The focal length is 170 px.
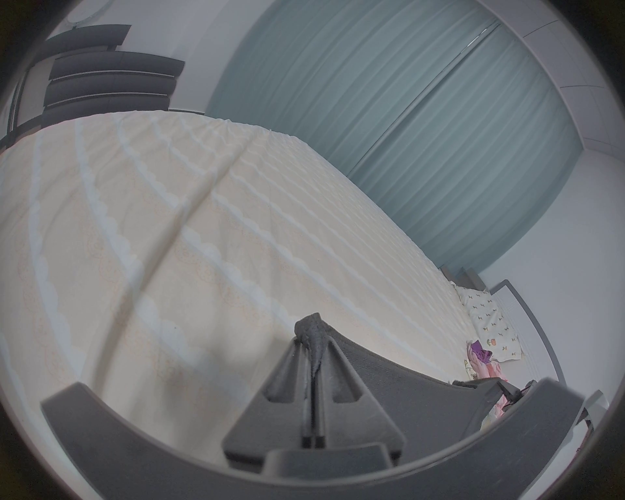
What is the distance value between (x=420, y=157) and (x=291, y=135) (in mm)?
1070

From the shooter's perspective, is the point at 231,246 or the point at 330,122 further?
the point at 330,122

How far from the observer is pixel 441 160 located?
3.356ft

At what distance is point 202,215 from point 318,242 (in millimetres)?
180

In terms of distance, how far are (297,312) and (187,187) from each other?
20.9 centimetres

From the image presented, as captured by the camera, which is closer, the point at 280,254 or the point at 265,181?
the point at 280,254

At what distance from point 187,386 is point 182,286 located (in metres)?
0.076

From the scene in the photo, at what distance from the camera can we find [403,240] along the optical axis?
846mm

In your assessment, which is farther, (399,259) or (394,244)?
(394,244)

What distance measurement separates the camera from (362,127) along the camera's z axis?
3.595 feet

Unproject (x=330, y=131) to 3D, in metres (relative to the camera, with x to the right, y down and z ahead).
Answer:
(0.147, -0.951, 1.180)

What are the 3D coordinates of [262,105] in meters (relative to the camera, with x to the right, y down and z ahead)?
(-0.448, -1.305, 1.204)

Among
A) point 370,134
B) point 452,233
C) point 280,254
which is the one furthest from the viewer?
point 452,233

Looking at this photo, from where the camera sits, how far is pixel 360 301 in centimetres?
25.1

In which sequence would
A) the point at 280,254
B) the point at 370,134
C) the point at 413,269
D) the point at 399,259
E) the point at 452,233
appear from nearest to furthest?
the point at 280,254 → the point at 399,259 → the point at 413,269 → the point at 370,134 → the point at 452,233

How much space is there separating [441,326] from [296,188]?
1.929 feet

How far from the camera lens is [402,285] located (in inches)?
15.98

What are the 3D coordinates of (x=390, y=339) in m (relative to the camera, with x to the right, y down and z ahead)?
(0.125, 0.141, 0.234)

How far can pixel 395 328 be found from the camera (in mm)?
262

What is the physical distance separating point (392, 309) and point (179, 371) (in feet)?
1.067

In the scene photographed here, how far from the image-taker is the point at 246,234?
0.647 ft

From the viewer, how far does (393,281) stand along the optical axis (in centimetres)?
38.6

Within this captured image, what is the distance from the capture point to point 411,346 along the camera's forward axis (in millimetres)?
257
